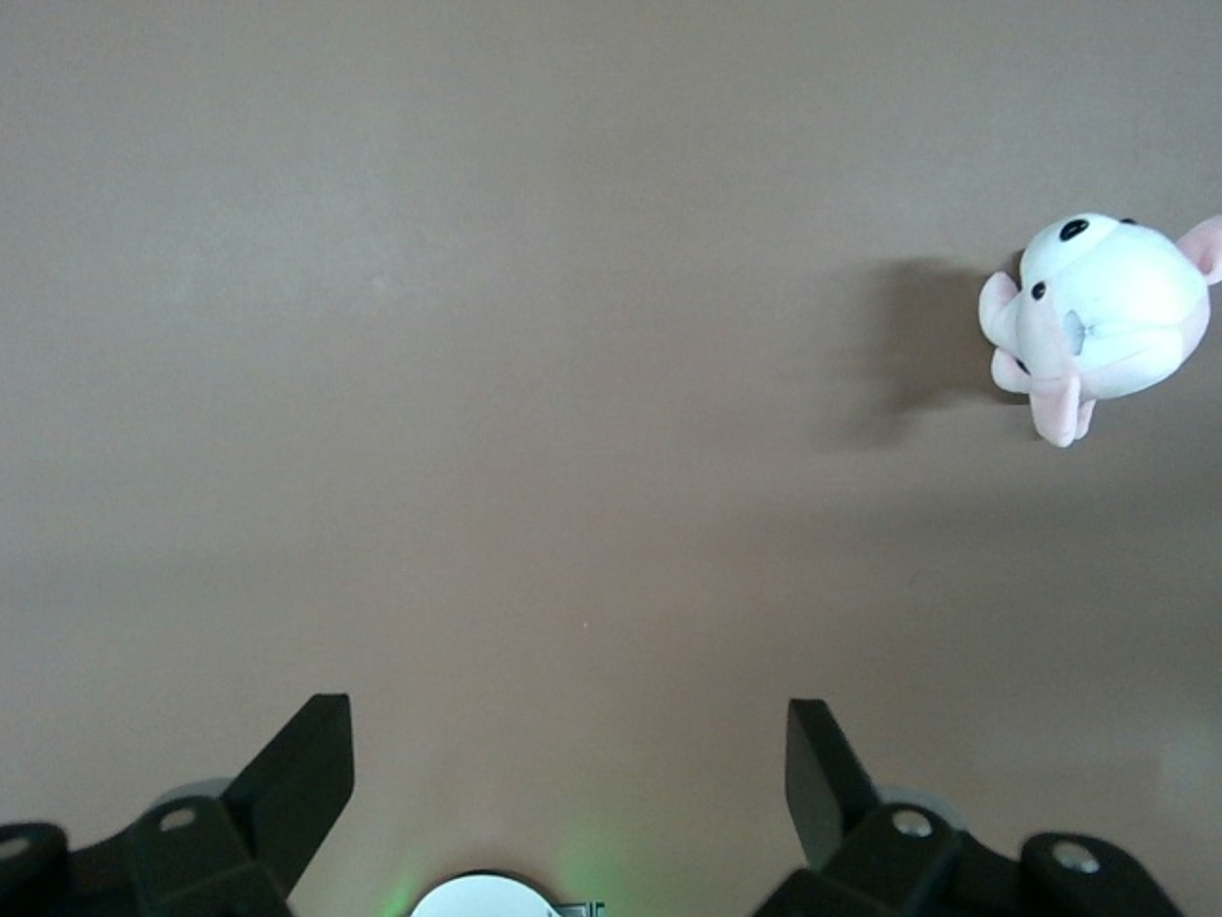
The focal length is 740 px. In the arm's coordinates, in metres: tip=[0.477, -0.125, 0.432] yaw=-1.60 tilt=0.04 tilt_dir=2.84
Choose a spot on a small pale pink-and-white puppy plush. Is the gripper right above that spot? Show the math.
Small pale pink-and-white puppy plush: pixel (1110, 310)
Where the gripper would land: (609, 477)
Offset right in the image ≈ 0.295 m
Offset up in the image ≈ 0.112 m
Image right, in the arm's axes = (cos(yaw), sin(yaw)) = (cos(-1.60), sin(-1.60)) = (-0.029, -1.000)
Image up, in the arm's axes = (-sin(yaw), cos(yaw)) = (1.000, -0.029)
Move = offset right × image right + offset up × image up = 0.295 × (-0.029, -1.000) + 0.112 × (1.000, -0.029) = (0.103, -0.298) m
Target = tip + move = (0.477, -0.125) + (0.103, -0.298) = (0.580, -0.423) m
Length of the move = √(0.103² + (-0.298)²) = 0.315 m
Lined up (within 0.02 m)? 0.315 ≥ 0.02, so no
